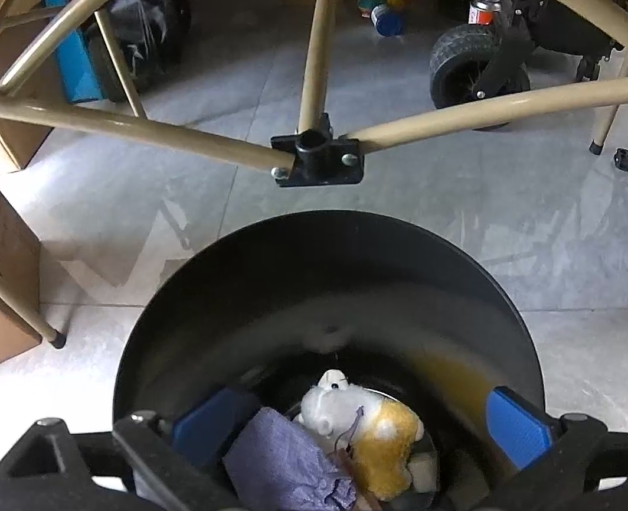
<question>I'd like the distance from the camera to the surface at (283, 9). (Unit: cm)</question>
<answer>about 107.6 centimetres</answer>
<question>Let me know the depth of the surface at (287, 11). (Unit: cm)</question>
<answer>about 106.3 centimetres</answer>
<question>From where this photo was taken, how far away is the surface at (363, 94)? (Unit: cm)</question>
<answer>about 78.4 centimetres</answer>
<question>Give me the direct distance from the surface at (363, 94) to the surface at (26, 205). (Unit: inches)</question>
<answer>about 27.5 inches</answer>
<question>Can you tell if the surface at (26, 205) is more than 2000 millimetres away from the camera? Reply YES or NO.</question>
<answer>NO</answer>
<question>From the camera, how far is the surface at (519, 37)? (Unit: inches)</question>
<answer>about 21.3 inches</answer>
